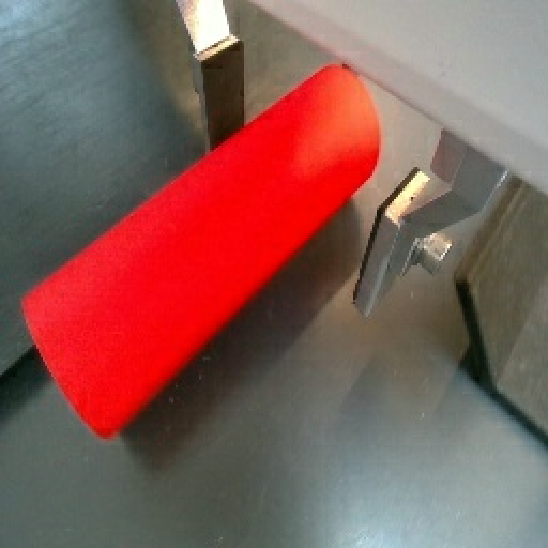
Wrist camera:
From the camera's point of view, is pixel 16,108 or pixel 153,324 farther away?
Pixel 16,108.

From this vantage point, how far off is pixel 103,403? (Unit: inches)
Approximately 4.3in.

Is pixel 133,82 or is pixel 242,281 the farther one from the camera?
Pixel 133,82.

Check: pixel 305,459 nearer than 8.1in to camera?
Yes.

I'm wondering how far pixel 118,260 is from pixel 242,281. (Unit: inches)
Approximately 1.8in.

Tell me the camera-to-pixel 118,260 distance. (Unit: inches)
Approximately 4.5in.

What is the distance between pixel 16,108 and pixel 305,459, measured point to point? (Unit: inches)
Approximately 6.4in.

